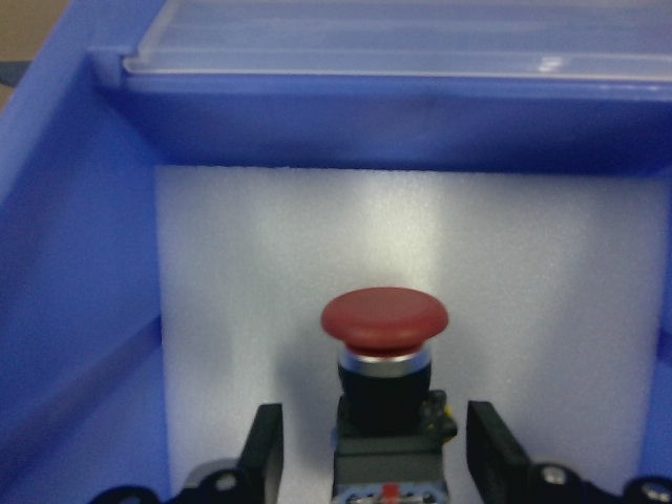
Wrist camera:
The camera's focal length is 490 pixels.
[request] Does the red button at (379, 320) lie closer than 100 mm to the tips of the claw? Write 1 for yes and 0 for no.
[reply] 1
